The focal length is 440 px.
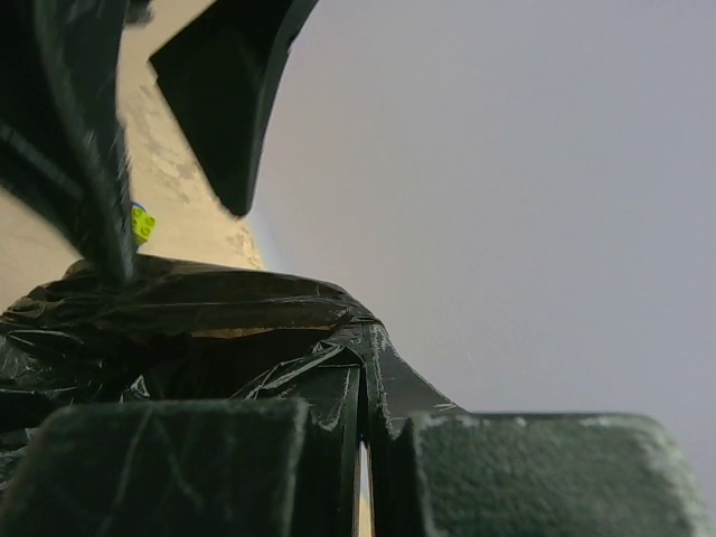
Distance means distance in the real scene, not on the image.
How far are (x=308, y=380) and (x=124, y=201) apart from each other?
0.089 metres

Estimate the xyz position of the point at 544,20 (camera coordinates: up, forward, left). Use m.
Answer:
(0.307, 0.525, -0.214)

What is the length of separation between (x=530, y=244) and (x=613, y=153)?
0.142 metres

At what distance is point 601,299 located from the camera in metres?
0.545

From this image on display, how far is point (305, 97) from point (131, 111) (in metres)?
0.245

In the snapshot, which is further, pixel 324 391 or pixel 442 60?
pixel 442 60

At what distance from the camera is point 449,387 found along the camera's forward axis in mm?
645

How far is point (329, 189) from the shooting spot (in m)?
0.678

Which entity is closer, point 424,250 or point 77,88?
point 77,88

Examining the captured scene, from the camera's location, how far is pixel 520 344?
59.4cm

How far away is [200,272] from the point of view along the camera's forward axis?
0.173 metres

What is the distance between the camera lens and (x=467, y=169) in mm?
589

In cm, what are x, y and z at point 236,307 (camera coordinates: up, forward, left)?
(-1.1, 15.2, 4.5)

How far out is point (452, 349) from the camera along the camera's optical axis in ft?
2.083

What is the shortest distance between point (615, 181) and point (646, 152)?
0.143 ft

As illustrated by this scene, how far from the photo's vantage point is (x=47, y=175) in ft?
0.437

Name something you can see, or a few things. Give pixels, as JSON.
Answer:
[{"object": "film", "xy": [168, 326]}]

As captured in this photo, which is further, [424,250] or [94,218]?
[424,250]
